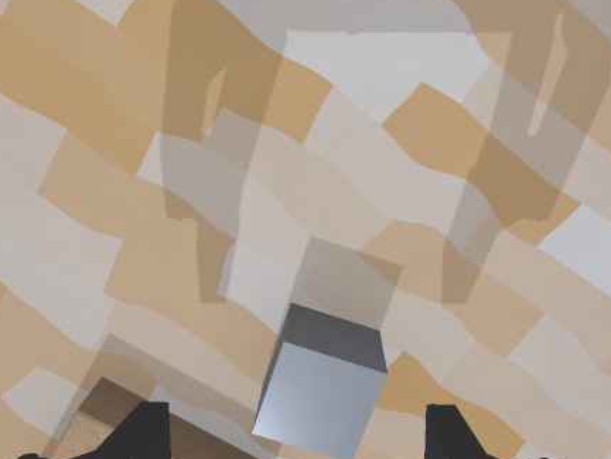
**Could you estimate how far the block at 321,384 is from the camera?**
0.188 m

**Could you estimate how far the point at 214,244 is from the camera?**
0.214 m

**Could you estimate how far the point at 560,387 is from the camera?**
0.222 m

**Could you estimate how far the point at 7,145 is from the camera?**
0.209 m

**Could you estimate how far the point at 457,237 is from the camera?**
0.210 m

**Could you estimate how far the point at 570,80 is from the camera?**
0.196 m

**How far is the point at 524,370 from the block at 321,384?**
0.082 m

